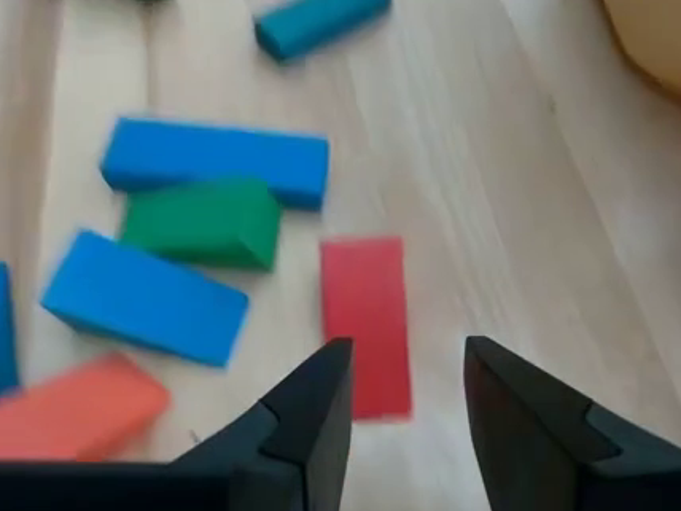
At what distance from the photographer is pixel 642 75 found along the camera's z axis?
0.855 feet

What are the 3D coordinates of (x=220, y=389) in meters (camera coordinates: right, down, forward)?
(-0.042, 0.047, 0.184)

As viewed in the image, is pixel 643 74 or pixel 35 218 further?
pixel 643 74

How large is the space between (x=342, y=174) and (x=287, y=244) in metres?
0.042

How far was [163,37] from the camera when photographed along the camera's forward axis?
0.861 feet

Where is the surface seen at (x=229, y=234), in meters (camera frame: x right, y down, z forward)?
(-0.040, -0.007, 0.190)

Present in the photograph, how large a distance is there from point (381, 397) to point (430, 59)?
174mm

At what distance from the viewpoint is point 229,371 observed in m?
0.186

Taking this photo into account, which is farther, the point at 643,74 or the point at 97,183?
the point at 643,74

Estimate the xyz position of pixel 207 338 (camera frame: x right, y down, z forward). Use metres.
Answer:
(-0.047, 0.030, 0.186)

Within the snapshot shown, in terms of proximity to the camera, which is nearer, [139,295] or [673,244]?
[139,295]

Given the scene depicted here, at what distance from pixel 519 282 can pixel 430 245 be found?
0.039 m

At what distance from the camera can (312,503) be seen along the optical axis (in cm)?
6.6

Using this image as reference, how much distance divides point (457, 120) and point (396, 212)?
0.198ft

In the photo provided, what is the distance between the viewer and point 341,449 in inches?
3.39

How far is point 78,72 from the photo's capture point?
25.0cm

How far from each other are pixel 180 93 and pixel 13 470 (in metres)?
0.234

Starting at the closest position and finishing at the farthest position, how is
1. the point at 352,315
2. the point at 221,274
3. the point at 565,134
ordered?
1. the point at 352,315
2. the point at 221,274
3. the point at 565,134

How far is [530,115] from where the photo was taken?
0.246 metres

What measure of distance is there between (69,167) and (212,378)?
0.114 metres

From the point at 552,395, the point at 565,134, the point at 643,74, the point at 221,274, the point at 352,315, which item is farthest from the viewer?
the point at 643,74

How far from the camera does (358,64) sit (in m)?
0.258

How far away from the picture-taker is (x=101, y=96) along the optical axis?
24.4cm
